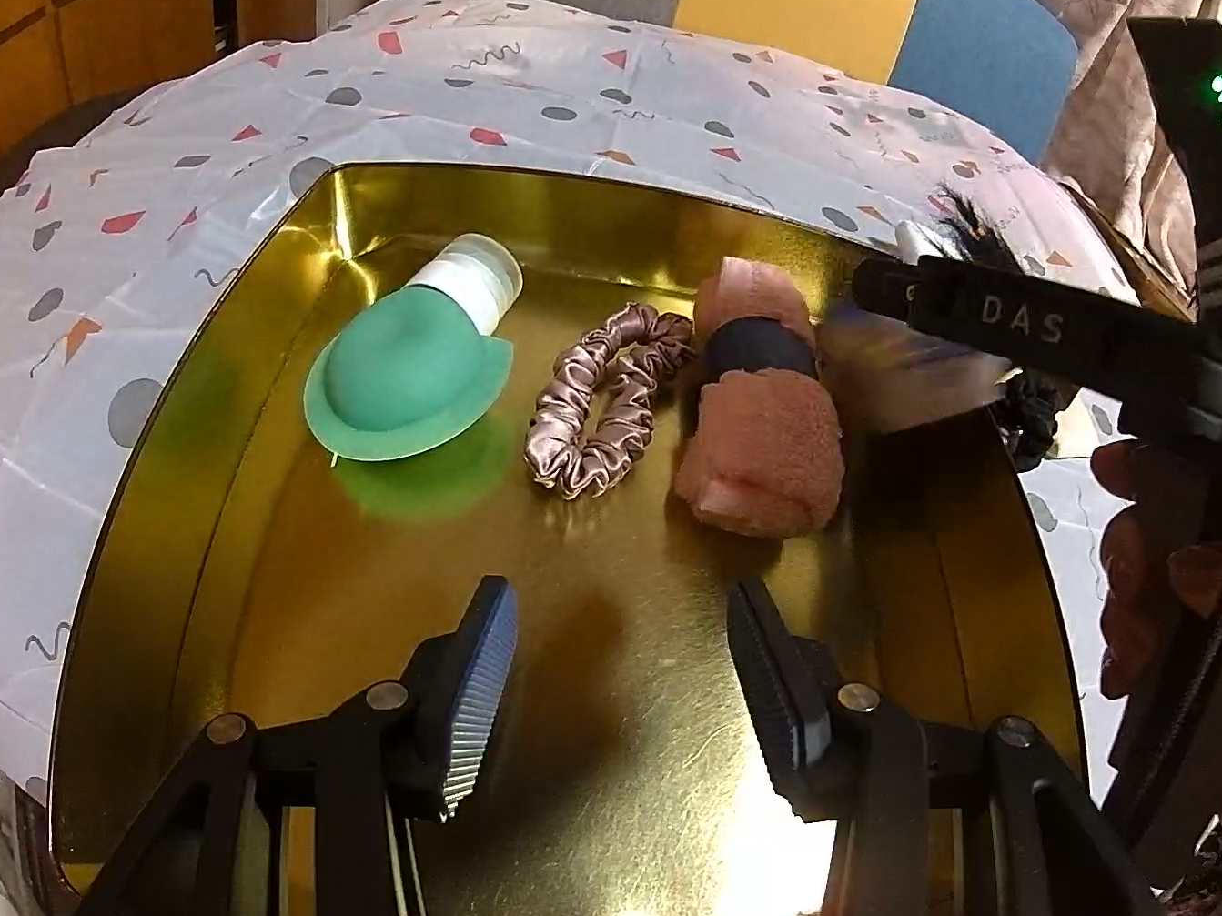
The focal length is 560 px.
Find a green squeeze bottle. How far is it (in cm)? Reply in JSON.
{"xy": [405, 386], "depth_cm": 16.2}
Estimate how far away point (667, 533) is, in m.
0.188
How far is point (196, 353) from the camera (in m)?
0.135
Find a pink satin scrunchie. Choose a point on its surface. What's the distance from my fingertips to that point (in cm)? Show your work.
Where the fingertips would meet: pixel (619, 585), depth ≈ 13.1 cm
Pink satin scrunchie: pixel (607, 404), depth ≈ 19.3 cm
Forward = object depth - fingertip depth = 19.3 - 13.1 = 6.2 cm
Right of the fingertips ≈ -0.4 cm
Down from the fingertips ≈ -4.7 cm
Total distance = sqrt(forward^2 + right^2 + down^2) = sqrt(6.2^2 + (-0.4)^2 + (-4.7)^2) = 7.8 cm
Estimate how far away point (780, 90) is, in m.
0.557
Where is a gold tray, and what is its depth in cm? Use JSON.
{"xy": [178, 532], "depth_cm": 12.8}
